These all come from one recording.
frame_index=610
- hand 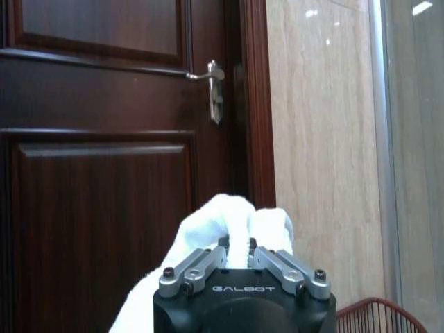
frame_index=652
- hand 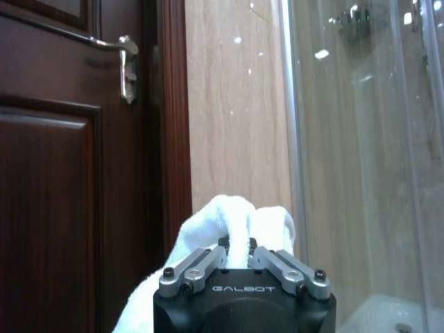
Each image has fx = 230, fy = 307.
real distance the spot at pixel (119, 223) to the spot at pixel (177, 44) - 388 mm
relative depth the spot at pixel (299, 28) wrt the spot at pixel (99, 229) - 387 mm
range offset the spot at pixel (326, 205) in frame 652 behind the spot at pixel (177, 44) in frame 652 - 226 mm
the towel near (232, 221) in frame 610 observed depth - 212 mm
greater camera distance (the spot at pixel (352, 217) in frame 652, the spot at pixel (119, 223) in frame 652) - the spot at pixel (352, 217) in frame 652
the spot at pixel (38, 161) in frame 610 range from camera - 511 mm
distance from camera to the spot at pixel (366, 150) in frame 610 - 811 mm
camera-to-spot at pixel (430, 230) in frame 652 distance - 629 mm
